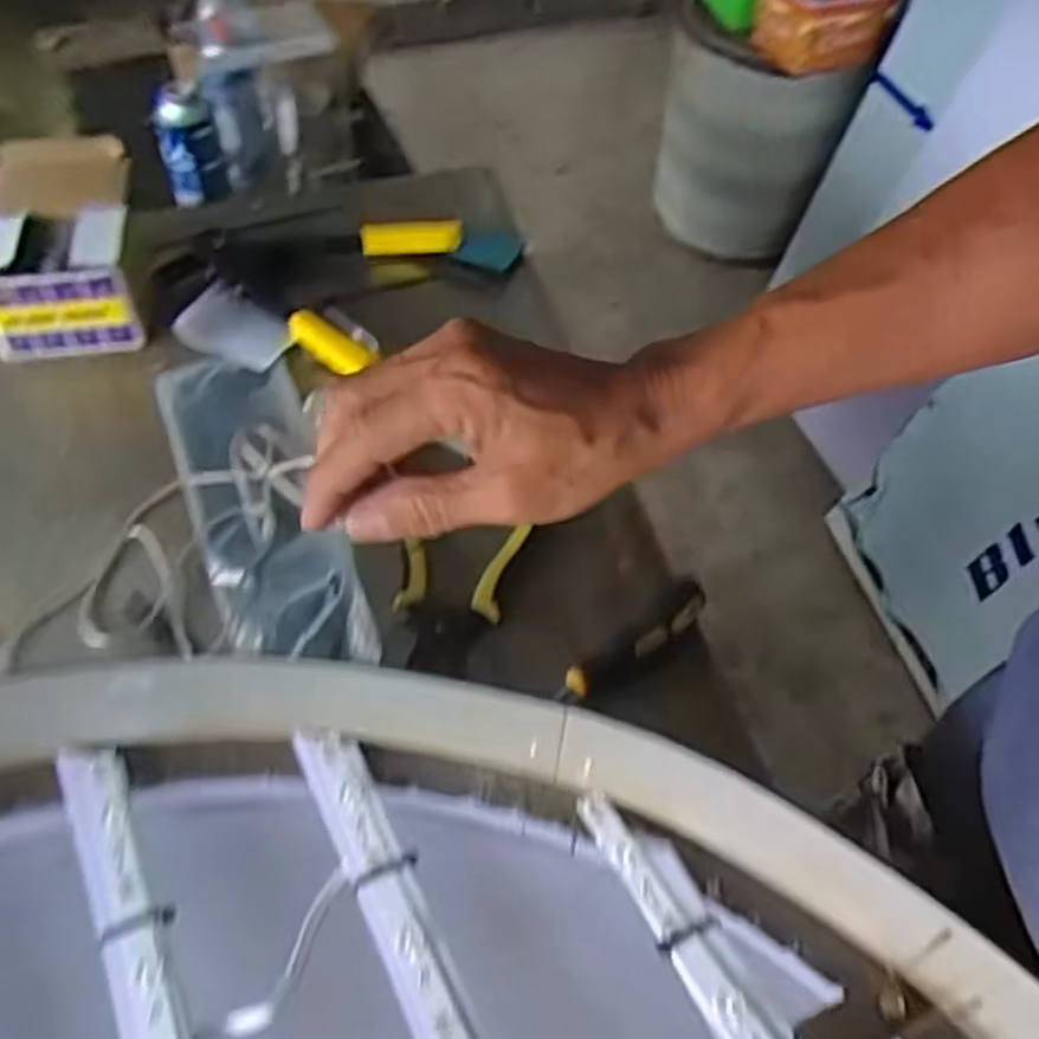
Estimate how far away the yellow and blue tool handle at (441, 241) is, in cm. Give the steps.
Opposite edges: (359, 232), (522, 252)
Physical span ≈ 14.8 cm
Apparent span = sqrt((522 - 359)^2 + (252 - 232)^2) = 164 px
Focal length ≈ 940 px
Depth = focal length * physical span / apparent span = 940 * 14.8 / 164 = 84.8 cm
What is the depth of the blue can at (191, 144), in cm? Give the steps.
Opposite edges: (170, 81), (207, 203)
Physical span ≈ 14.4 cm
Apparent span = sqrt((207 - 170)^2 + (203 - 81)^2) = 127 px
Depth = focal length * physical span / apparent span = 940 * 14.4 / 127 = 106.6 cm
